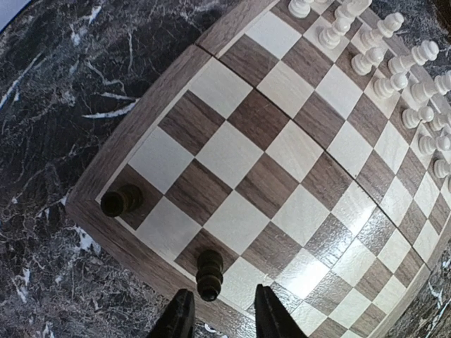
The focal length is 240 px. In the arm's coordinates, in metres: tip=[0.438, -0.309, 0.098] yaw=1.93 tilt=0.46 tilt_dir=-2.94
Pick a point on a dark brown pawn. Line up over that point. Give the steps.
Dark brown pawn: pixel (210, 263)
Where the gripper would land: (221, 278)
Gap right in the picture ~ -0.005 m
Gap up in the picture ~ 0.002 m
Picture right, in the arm's axes = (cos(yaw), sin(yaw)) = (cos(1.93), sin(1.93)) = (-0.352, 0.936)
Picture up, in the arm's axes = (-sin(yaw), cos(yaw)) = (-0.936, -0.352)
Move = gap right * picture right + gap up * picture up = -0.005 * (-0.352, 0.936) + 0.002 * (-0.936, -0.352) = (0.000, -0.005) m
New position = tip + move = (0.438, -0.309) + (0.000, -0.005) = (0.438, -0.314) m
Distance to move = sqrt(0.000**2 + (-0.005)**2) = 0.005 m
Lined up before the move (within 0.02 m)? 0.005 < 0.02, so yes
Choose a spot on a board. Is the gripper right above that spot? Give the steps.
Board: pixel (266, 156)
Where the gripper would land: (221, 278)
Gap right in the picture ~ 0.031 m
Gap up in the picture ~ 0.063 m
Picture right, in the arm's axes = (cos(yaw), sin(yaw)) = (cos(1.93), sin(1.93)) = (-0.352, 0.936)
Picture up, in the arm's axes = (-sin(yaw), cos(yaw)) = (-0.936, -0.352)
Move = gap right * picture right + gap up * picture up = 0.031 * (-0.352, 0.936) + 0.063 * (-0.936, -0.352) = (-0.070, 0.007) m
New position = tip + move = (0.438, -0.309) + (-0.070, 0.007) = (0.368, -0.302) m
Distance to move = sqrt((-0.070)**2 + 0.007**2) = 0.070 m
Lined up (within 0.02 m)? 0.070 >= 0.02, so no
